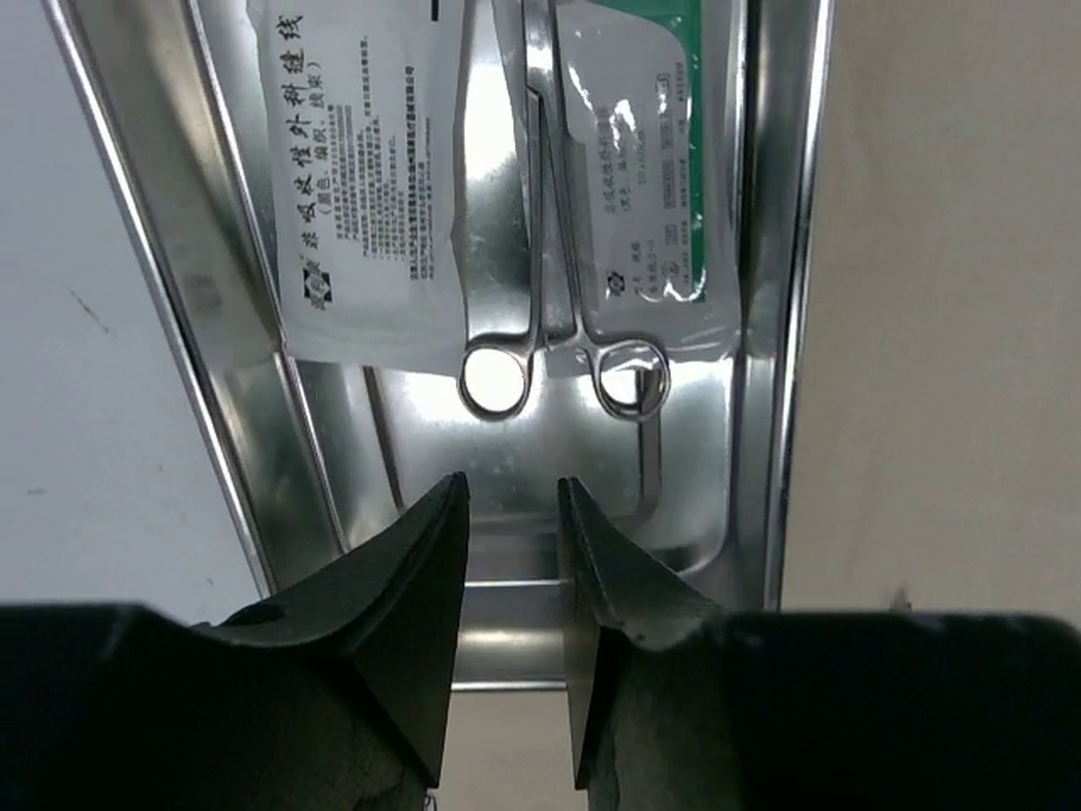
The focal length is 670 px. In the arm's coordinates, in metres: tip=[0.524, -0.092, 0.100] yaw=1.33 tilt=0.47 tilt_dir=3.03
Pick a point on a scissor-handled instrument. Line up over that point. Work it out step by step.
Scissor-handled instrument: pixel (546, 125)
Going straight down, the gripper lands at: (537, 383)
Gap right in the image: about 0.002 m
Gap up in the image: about 0.074 m
Image right, in the arm's axes = (cos(yaw), sin(yaw)) = (cos(1.33), sin(1.33)) = (0.238, 0.971)
Image up, in the arm's axes = (-sin(yaw), cos(yaw)) = (-0.971, 0.238)
Move = gap right * image right + gap up * image up = 0.002 * (0.238, 0.971) + 0.074 * (-0.971, 0.238) = (-0.071, 0.020) m
New position = tip + move = (0.524, -0.092) + (-0.071, 0.020) = (0.453, -0.072) m
Length of the move = sqrt((-0.071)^2 + 0.020^2) = 0.074 m
Already lined up (within 0.02 m)? 0.074 >= 0.02, so no
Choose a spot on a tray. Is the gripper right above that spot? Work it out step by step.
Tray: pixel (325, 448)
Going straight down, the gripper lands at: (537, 383)
Gap right in the image: about -0.073 m
Gap up in the image: about -0.028 m
Image right, in the arm's axes = (cos(yaw), sin(yaw)) = (cos(1.33), sin(1.33)) = (0.238, 0.971)
Image up, in the arm's axes = (-sin(yaw), cos(yaw)) = (-0.971, 0.238)
Move = gap right * image right + gap up * image up = -0.073 * (0.238, 0.971) + (-0.028) * (-0.971, 0.238) = (0.010, -0.078) m
New position = tip + move = (0.524, -0.092) + (0.010, -0.078) = (0.534, -0.170) m
Length of the move = sqrt(0.010^2 + (-0.078)^2) = 0.079 m
Lined up (within 0.02 m)? 0.079 >= 0.02, so no
